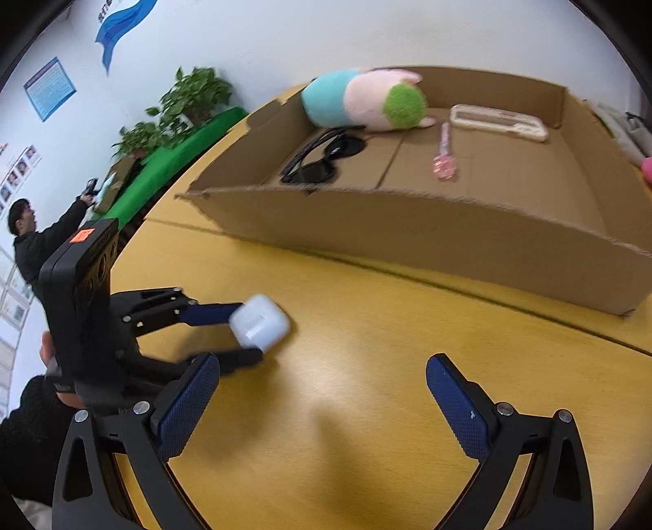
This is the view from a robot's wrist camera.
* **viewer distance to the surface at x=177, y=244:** 14 in.
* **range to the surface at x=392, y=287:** 7 in.
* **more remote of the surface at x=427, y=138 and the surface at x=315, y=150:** The surface at x=315, y=150.
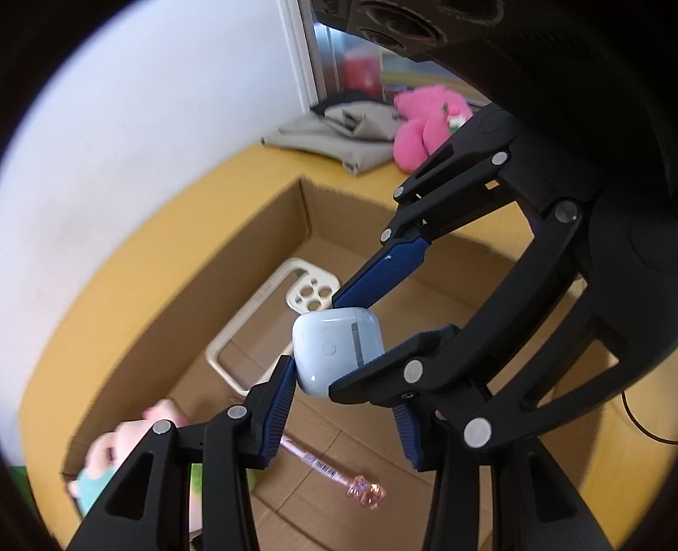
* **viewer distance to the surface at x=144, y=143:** 15 in.
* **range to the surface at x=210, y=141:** 21 in.
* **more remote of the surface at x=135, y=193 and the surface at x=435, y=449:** The surface at x=135, y=193.
